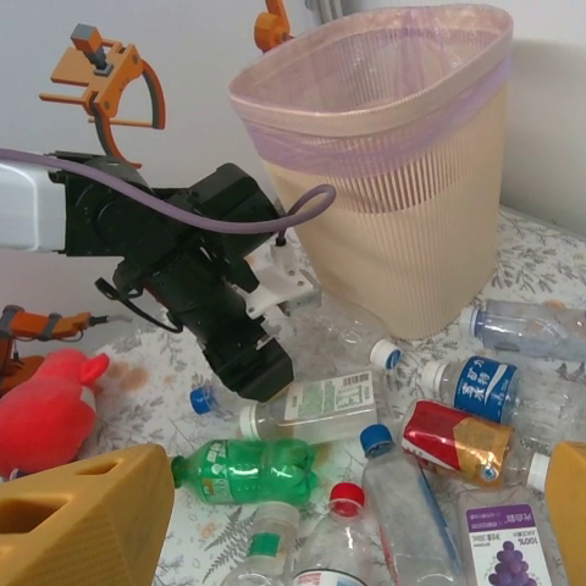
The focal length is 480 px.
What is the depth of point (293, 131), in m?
0.411
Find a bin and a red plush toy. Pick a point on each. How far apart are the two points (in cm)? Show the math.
Bin: at (393, 182), depth ≈ 42.4 cm
Red plush toy: at (37, 414), depth ≈ 50.4 cm
Gap in the image plane ≈ 43.4 cm
Depth gap = 50.4 - 42.4 = 8.0 cm
Straight-line distance = sqrt(gap in the image plane^2 + depth gap^2) = sqrt(43.4^2 + 8.0^2) = 44.1 cm
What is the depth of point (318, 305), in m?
0.486
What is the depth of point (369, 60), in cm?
59.6
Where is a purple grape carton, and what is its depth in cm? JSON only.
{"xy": [503, 543], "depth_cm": 36.9}
